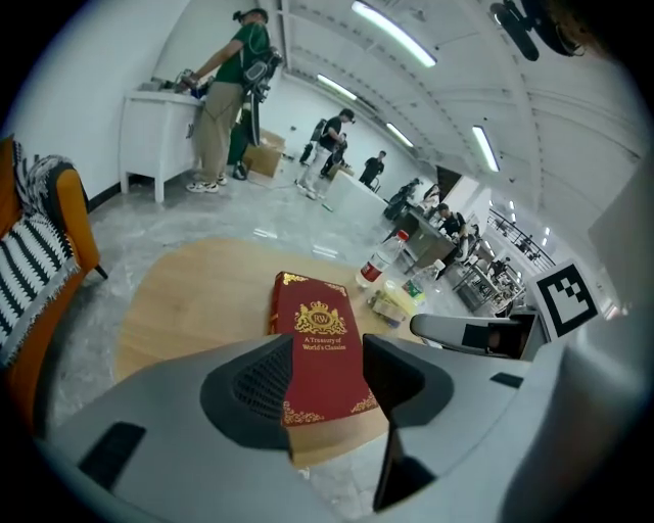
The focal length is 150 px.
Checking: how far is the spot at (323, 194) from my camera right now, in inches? The spot at (323, 194) sits about 115.1 inches away.
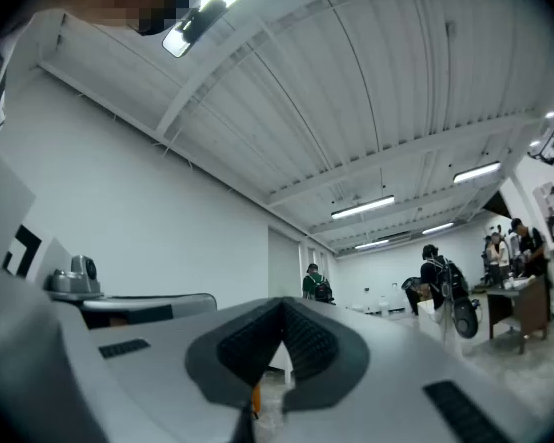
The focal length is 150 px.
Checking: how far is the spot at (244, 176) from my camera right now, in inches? The spot at (244, 176) sits about 87.3 inches away.
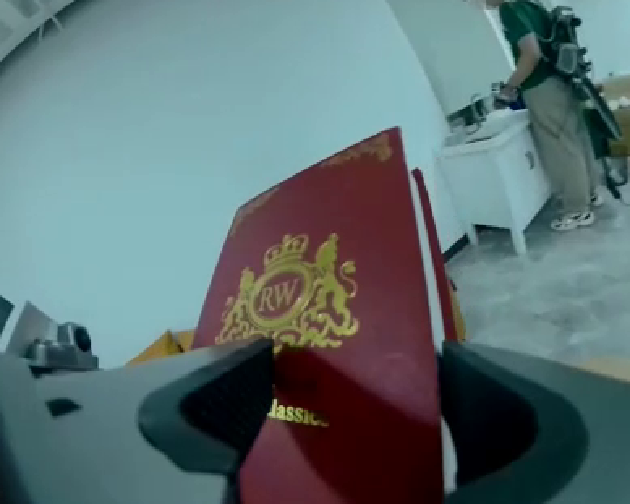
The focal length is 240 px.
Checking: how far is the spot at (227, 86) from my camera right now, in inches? The spot at (227, 86) sits about 43.4 inches away.
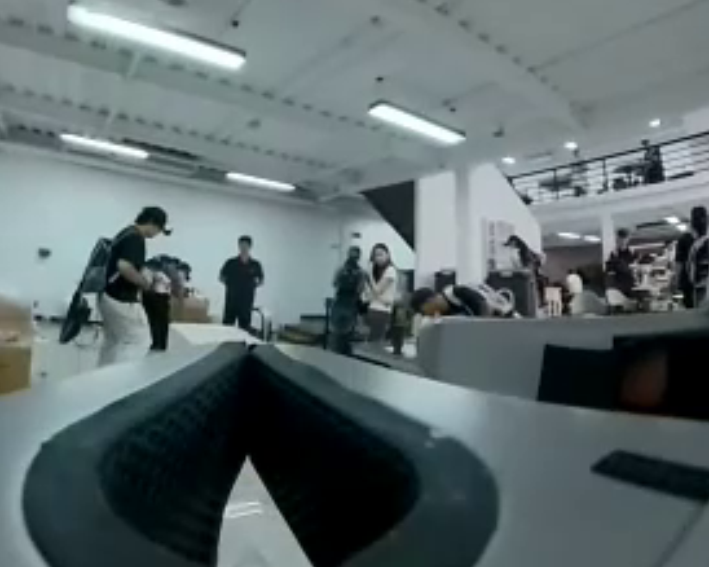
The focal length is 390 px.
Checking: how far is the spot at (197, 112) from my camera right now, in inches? The spot at (197, 112) sits about 145.2 inches away.
